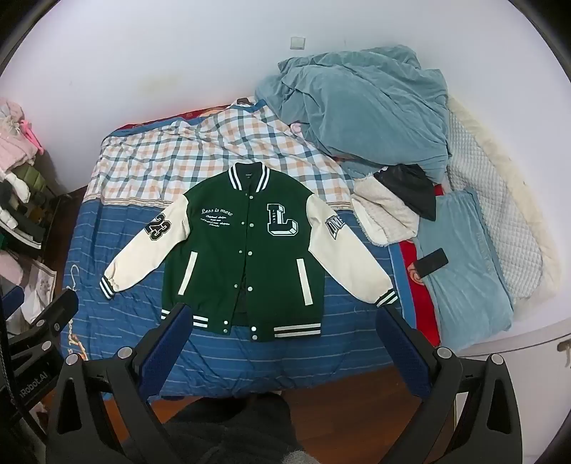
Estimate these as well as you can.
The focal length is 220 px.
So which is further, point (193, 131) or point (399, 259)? Point (193, 131).
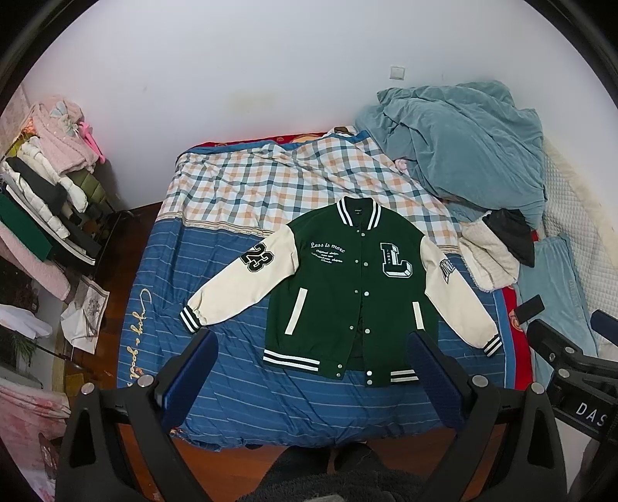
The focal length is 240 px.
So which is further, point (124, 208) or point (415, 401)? Point (124, 208).
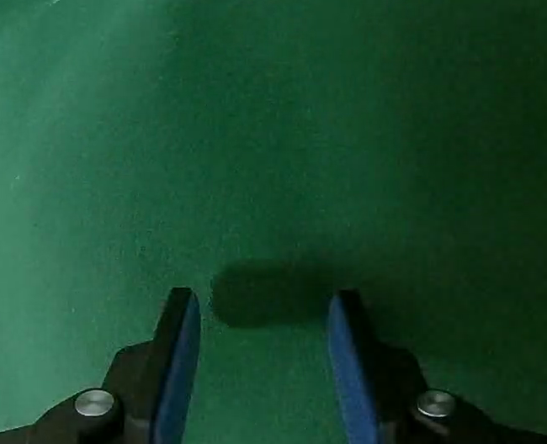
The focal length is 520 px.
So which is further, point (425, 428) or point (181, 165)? Point (181, 165).
